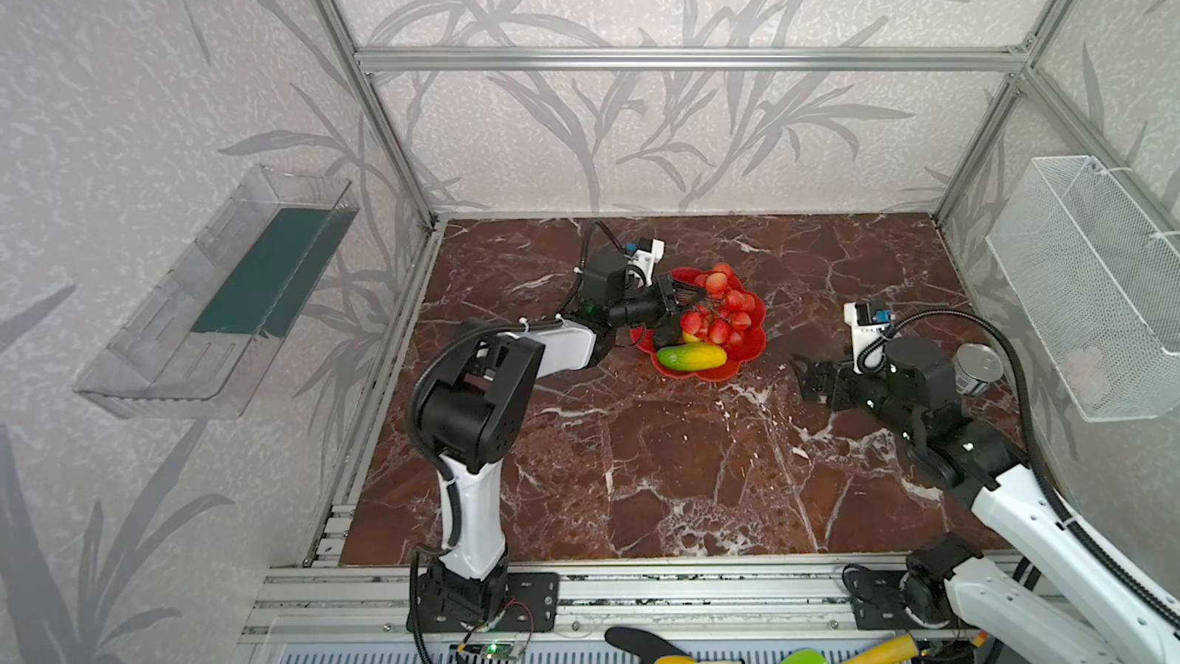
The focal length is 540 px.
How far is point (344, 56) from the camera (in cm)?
93.1
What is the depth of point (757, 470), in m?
0.88
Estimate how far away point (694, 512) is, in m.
0.84
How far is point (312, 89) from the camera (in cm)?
88.3
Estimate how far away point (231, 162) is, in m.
0.72
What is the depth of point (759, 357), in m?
0.96
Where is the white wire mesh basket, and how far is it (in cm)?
(1121, 343), 77.7 cm
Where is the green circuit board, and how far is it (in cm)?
(493, 649), 71.7 cm
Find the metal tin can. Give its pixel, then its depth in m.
(975, 364), 0.940 m
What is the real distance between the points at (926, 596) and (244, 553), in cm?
89.8
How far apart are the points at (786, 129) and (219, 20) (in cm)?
93.0
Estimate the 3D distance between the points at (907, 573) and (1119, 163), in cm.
65.7
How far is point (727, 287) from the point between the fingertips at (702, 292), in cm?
4.3
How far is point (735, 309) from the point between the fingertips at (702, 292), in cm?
6.3
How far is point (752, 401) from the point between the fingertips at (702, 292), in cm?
21.6
